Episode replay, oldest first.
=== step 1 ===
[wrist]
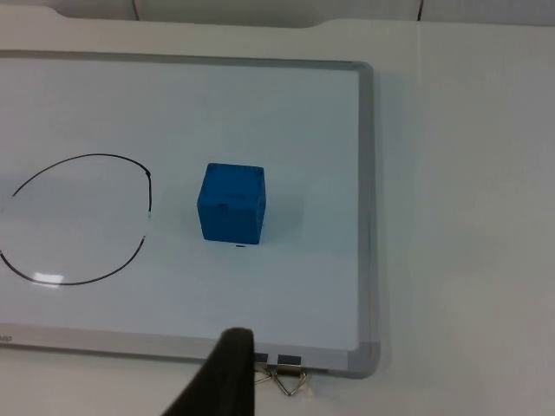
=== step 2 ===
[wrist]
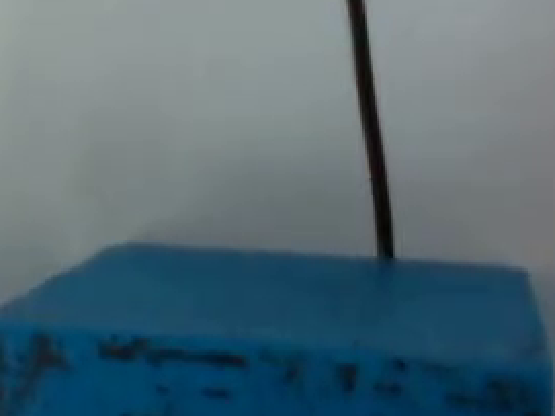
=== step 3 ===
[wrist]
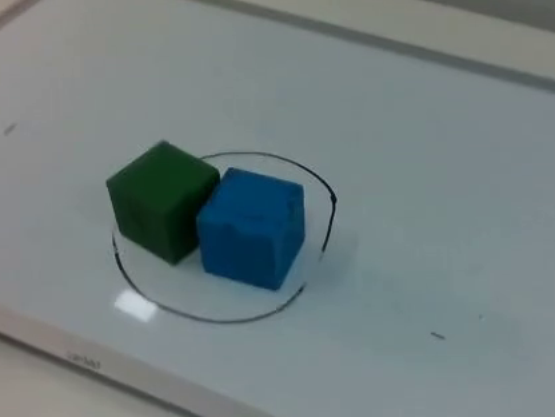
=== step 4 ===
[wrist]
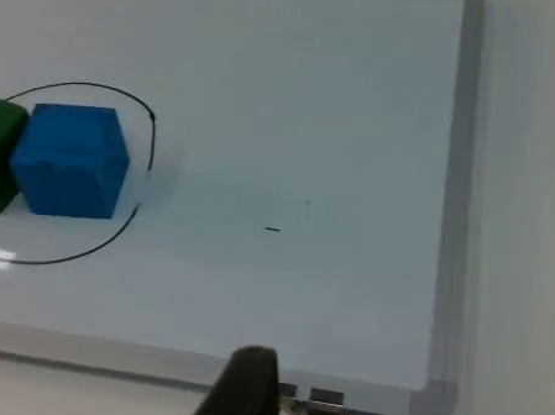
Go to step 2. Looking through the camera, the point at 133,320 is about 11.1cm away.
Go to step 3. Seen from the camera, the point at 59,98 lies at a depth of 65.4cm.
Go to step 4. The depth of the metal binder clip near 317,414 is 39.4cm.
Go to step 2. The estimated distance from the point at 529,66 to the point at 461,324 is 4.3cm.
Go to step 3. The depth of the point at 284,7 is 75.5cm.
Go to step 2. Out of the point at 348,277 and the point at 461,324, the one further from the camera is the point at 348,277.
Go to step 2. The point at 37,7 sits 15.4cm from the camera.
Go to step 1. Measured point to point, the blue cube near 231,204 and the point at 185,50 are 32.7cm apart.
